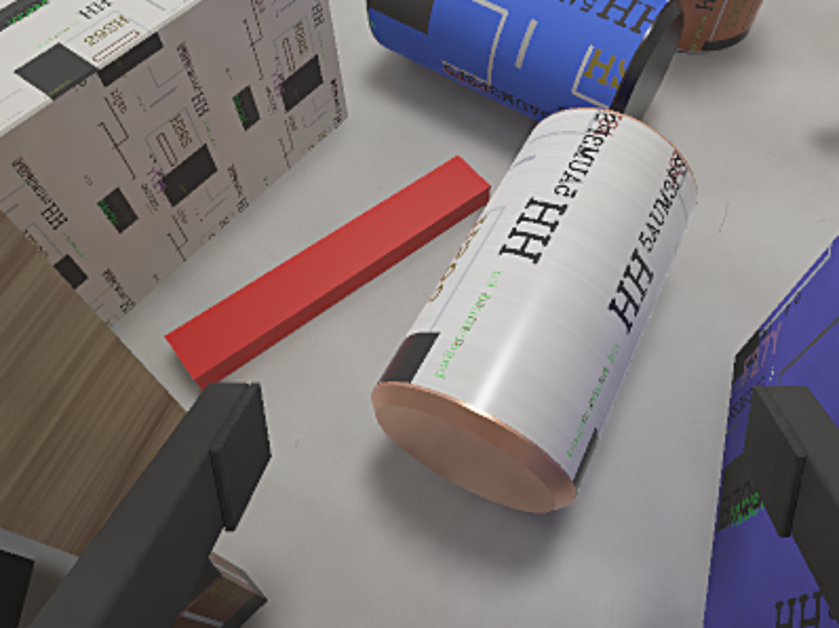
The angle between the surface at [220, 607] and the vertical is 0 deg.
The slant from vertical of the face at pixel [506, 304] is 81 deg.
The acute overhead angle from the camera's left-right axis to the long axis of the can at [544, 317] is 61 deg.
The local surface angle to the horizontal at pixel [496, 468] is 90 deg.
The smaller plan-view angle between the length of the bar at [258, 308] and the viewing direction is 56 deg.
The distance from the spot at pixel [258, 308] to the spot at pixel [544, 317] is 4.5 inches.
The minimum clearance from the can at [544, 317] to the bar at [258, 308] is 0.6 inches.
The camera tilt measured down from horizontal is 62 deg.
